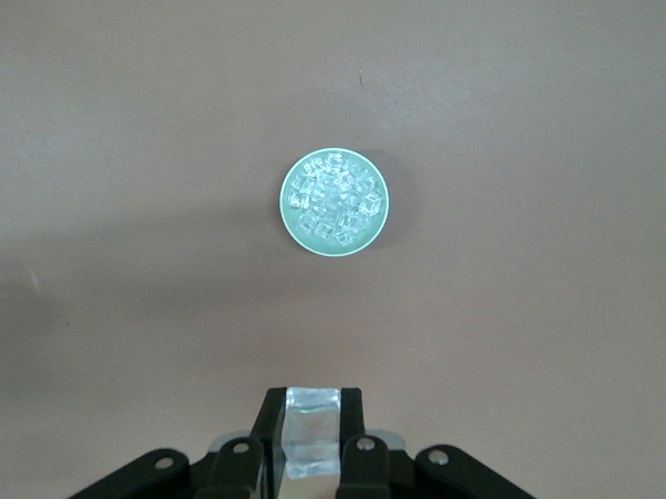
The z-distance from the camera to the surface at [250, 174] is 23 in.
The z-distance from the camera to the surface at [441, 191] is 22 in.
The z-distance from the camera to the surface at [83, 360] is 26 in.
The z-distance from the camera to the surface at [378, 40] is 21 in.
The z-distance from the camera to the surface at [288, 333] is 25 in.
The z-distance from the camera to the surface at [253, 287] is 24 in.
